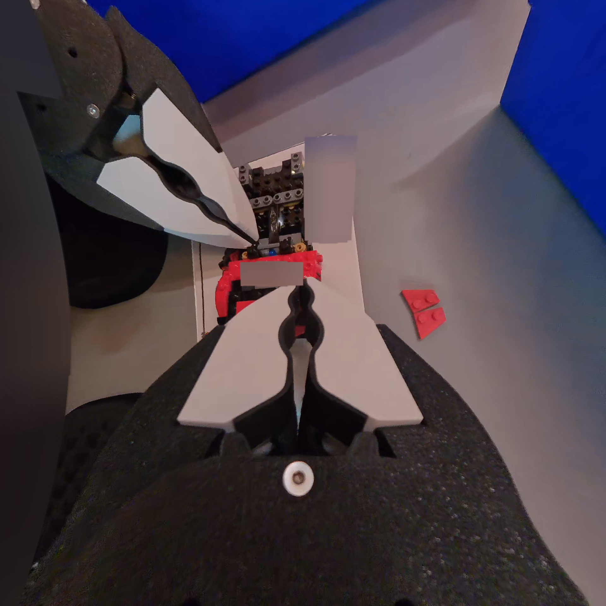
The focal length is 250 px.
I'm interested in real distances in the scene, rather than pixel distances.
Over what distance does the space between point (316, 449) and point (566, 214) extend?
19.4 cm

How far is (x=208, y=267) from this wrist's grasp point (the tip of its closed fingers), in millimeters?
97

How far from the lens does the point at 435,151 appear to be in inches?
6.46

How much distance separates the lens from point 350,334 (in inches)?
3.58

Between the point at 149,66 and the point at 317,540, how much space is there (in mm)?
199

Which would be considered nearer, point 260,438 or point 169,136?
point 260,438

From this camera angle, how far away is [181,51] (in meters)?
0.187

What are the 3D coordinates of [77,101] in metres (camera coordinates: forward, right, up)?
(0.127, -0.113, 0.101)

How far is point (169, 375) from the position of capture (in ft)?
0.249

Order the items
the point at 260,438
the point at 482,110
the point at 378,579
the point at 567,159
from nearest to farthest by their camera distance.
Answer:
the point at 378,579
the point at 260,438
the point at 567,159
the point at 482,110

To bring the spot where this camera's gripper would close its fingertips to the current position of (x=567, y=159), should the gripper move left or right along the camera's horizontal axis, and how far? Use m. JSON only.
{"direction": "right", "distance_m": 0.134}

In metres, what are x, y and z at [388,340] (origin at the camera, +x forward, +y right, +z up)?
(0.088, 0.030, -0.013)

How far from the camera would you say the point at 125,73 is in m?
0.129

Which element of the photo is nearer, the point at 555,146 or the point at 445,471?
the point at 445,471

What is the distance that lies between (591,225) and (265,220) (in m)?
0.190

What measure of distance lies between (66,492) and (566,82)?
15.09 inches

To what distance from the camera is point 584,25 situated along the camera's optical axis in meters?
0.094

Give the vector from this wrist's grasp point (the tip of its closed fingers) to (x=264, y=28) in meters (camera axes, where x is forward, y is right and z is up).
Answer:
(0.044, -0.027, 0.193)

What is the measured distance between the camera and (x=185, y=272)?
0.211 metres

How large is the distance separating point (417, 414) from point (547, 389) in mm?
117

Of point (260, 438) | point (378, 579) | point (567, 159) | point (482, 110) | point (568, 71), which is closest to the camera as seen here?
point (378, 579)

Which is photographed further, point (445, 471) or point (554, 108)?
point (554, 108)

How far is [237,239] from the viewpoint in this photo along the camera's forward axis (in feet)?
0.557

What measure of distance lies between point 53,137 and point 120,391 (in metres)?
0.181

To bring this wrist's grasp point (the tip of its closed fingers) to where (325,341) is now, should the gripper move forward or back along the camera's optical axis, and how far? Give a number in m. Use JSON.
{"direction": "back", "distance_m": 0.056}

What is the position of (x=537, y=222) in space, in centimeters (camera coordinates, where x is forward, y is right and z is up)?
(14.2, 13.1, 4.5)

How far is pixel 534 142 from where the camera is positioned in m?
0.143
